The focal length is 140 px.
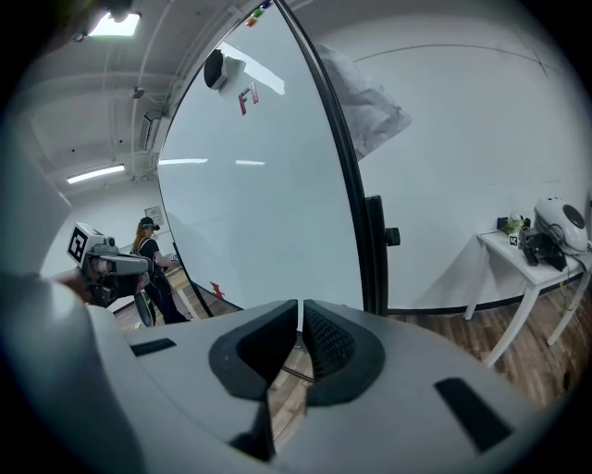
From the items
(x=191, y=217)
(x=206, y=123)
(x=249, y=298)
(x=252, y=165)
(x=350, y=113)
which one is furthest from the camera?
(x=191, y=217)

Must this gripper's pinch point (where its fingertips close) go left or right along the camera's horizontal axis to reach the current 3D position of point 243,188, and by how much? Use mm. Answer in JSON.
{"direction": "left", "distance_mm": 111}

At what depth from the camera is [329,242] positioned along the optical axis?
21.7 centimetres

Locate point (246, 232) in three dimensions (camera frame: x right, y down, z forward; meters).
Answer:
(-0.124, -0.002, 0.318)

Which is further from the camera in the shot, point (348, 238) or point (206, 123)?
point (206, 123)

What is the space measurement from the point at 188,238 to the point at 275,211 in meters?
0.625

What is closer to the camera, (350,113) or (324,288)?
(350,113)

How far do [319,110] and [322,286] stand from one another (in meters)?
0.289

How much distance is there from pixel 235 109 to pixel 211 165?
15.9 centimetres

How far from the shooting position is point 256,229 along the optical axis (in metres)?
0.295

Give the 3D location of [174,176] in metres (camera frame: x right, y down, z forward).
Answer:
(-0.595, -0.275, 0.509)

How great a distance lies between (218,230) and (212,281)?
13.90 inches

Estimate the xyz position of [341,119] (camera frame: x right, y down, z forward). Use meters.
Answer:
(0.056, -0.150, 0.150)

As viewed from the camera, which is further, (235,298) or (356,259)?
(235,298)

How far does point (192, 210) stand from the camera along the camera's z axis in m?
0.465

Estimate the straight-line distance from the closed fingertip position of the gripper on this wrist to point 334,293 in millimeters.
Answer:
163

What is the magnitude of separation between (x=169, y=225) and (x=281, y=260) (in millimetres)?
1058

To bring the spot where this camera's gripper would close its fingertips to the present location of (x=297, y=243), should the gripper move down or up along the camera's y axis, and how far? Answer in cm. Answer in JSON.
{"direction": "up", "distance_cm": 3.7}

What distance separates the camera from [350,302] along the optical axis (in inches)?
9.05

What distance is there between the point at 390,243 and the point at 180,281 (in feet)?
5.721

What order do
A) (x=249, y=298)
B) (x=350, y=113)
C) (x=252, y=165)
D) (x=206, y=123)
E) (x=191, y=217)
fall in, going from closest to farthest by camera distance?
(x=350, y=113) → (x=252, y=165) → (x=206, y=123) → (x=249, y=298) → (x=191, y=217)

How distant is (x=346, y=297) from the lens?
231mm

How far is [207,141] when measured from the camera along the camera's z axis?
0.300 m

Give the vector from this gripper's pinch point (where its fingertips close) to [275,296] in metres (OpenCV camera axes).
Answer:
(-0.055, 0.109, 0.233)

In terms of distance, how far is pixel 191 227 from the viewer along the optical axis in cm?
52.2

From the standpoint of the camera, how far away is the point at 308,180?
0.203 meters

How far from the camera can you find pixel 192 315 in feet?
3.869
